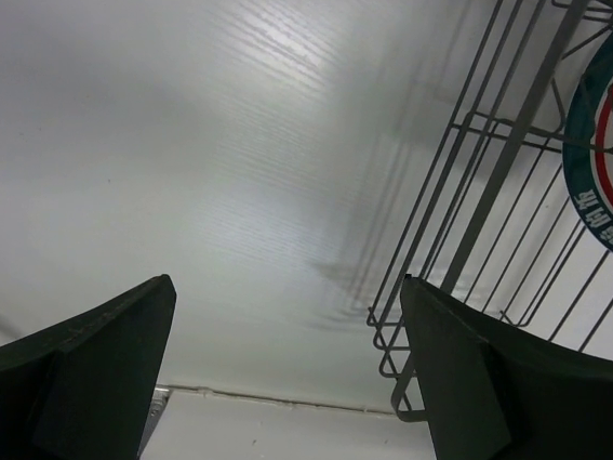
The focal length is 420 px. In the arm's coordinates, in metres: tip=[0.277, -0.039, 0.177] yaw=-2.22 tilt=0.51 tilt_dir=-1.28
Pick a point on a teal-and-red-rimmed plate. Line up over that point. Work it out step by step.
Teal-and-red-rimmed plate: pixel (607, 184)
Spot straight below the gripper: (217, 152)
Error right in the picture ~ 0.287 m
Error up in the picture ~ -0.033 m
Picture right, in the arm's axes = (cos(yaw), sin(yaw)) = (cos(-2.22), sin(-2.22)) = (-0.605, -0.797)
Picture up, in the arm's axes = (-sin(yaw), cos(yaw)) = (0.797, -0.605)
Move = error right * picture right + error up * picture up = 0.287 * (-0.605, -0.797) + (-0.033) * (0.797, -0.605) = (-0.200, -0.209) m
Target = tip + move = (0.277, -0.039) + (-0.200, -0.209) = (0.077, -0.248) m
Distance to move = sqrt((-0.200)**2 + (-0.209)**2) = 0.289 m
Lined up before the move (within 0.02 m)? 0.289 >= 0.02, so no
